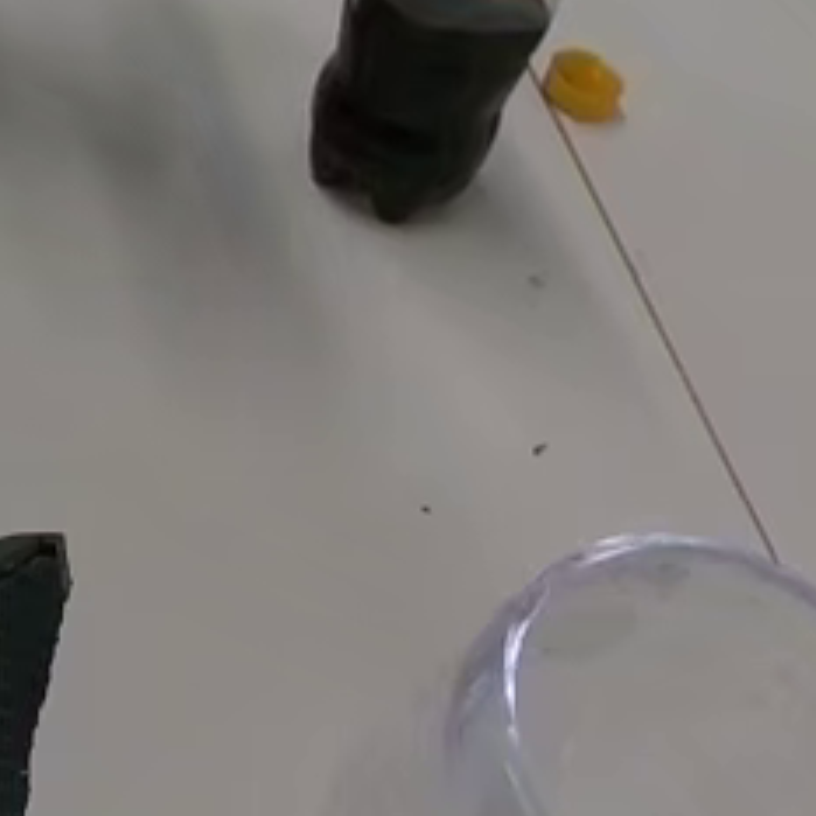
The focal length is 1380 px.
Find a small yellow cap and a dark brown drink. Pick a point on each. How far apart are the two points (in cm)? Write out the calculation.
Small yellow cap: pixel (586, 85), depth ≈ 52.9 cm
Dark brown drink: pixel (446, 26), depth ≈ 40.7 cm
Gap in the image plane ≈ 6.0 cm
Depth gap = 52.9 - 40.7 = 12.2 cm
Distance = √(gap in the image plane² + depth gap²) = √(6.0² + 12.2²) = 13.6 cm
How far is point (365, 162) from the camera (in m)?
0.45
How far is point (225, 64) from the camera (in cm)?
48.7
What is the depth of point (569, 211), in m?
0.49
